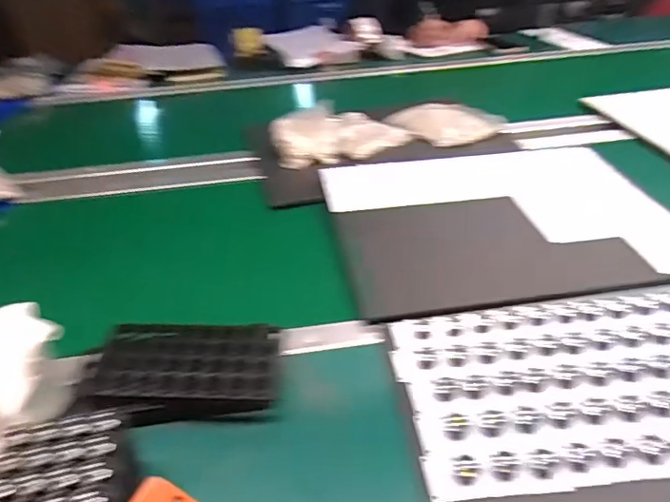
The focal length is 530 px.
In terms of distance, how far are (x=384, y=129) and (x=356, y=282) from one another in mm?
372

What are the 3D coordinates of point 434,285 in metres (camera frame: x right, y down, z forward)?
(0.146, 0.051, 0.795)

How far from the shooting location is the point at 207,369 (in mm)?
543

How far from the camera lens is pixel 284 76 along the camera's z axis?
1.43m

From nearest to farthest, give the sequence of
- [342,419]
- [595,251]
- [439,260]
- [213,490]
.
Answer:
[213,490] → [342,419] → [595,251] → [439,260]

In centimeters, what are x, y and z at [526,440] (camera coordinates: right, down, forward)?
(17.7, 17.6, 50.1)

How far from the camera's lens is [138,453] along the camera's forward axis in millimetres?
462

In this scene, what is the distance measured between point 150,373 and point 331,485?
0.21 metres

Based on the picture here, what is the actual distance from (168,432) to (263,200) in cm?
48.1

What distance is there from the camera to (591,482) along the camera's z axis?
1.537 feet

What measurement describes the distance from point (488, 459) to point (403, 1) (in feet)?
4.55

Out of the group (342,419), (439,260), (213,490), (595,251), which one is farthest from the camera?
(439,260)

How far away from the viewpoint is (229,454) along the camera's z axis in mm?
485

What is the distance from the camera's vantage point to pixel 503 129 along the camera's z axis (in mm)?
1034

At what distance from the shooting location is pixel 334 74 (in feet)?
4.83

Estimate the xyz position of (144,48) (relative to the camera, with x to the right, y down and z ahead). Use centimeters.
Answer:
(-55.4, -58.7, 152.6)

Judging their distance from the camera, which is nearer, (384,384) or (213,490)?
(213,490)

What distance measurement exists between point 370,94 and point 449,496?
1.21m

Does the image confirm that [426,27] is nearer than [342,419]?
No

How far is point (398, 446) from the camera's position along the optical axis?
0.51 meters

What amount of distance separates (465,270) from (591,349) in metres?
0.23

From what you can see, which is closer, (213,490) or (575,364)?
(213,490)

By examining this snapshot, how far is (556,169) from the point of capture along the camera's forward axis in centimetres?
90.8
